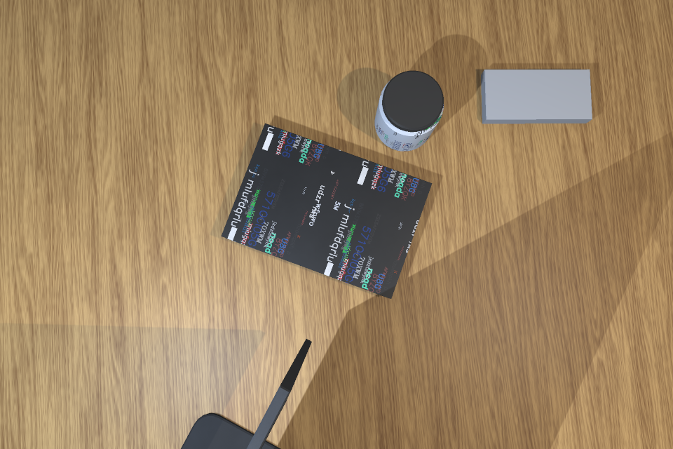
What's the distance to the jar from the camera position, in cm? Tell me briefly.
About 73.0 centimeters.
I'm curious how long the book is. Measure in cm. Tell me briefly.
About 24.5 centimeters.
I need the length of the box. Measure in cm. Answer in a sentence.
It's about 15.4 centimeters long.
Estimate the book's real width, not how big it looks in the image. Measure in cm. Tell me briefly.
Around 16.8 centimeters, I'd say.
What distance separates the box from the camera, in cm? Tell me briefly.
Somewhere near 82.3 centimeters.
